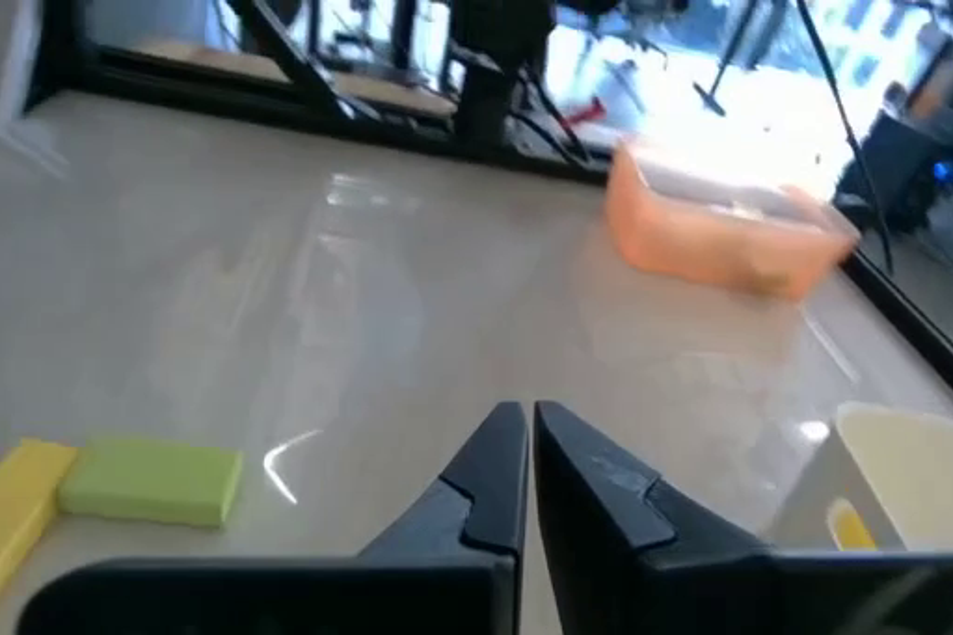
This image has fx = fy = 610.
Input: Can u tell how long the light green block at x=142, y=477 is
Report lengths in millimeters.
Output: 61
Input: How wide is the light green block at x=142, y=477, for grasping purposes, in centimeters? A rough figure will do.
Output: 3
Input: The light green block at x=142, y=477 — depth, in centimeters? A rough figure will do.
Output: 24
